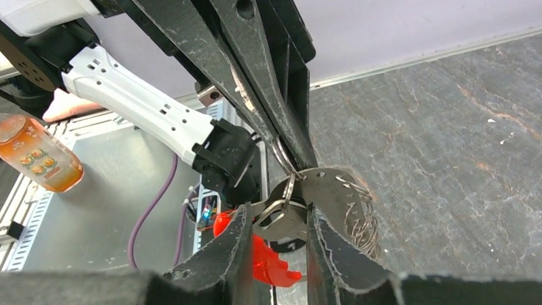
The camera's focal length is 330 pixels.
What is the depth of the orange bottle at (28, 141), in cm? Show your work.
Physical size: about 8.4 cm
Endpoints: (9, 164), (41, 127)
Size in pixels = sqrt((41 - 9)^2 + (164 - 127)^2) = 49 px
Depth = focal length * physical size / size in pixels = 330 * 8.4 / 49 = 56.6 cm
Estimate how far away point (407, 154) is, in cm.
54.2
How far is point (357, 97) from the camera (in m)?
0.646
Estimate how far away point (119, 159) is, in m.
0.704
